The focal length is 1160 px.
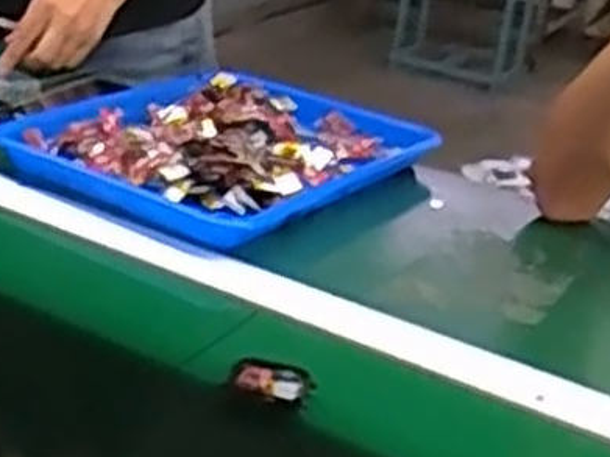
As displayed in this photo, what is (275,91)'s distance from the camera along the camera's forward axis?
1.028m

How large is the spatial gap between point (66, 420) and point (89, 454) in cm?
5.0

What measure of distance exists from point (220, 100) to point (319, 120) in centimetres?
9.7

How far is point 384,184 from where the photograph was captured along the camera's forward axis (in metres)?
0.916

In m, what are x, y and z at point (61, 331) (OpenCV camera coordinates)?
(-0.272, 0.115, 1.277)

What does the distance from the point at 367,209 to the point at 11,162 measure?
27.2 centimetres

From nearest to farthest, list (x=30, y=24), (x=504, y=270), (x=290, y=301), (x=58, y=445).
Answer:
1. (x=290, y=301)
2. (x=504, y=270)
3. (x=30, y=24)
4. (x=58, y=445)

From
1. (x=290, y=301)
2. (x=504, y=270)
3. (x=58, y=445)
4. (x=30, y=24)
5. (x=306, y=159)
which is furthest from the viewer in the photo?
(x=58, y=445)

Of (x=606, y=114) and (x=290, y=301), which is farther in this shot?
(x=606, y=114)

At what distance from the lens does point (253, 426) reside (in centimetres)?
131.7

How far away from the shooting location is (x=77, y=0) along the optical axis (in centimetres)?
106.0

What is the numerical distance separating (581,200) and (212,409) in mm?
575

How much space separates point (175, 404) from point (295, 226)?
0.523 m

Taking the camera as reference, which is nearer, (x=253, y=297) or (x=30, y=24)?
(x=253, y=297)

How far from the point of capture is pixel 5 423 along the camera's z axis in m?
1.333

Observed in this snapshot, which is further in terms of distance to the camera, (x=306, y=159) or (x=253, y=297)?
(x=306, y=159)

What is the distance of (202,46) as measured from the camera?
1188mm

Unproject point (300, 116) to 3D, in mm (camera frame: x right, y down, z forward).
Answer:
(-5, -98, 1022)

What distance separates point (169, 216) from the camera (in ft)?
2.618

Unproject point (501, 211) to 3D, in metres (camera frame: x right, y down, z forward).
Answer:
(0.157, -0.014, 0.948)

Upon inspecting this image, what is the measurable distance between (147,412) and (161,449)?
46 millimetres

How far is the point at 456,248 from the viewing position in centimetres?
84.4

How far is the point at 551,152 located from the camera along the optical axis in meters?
0.860
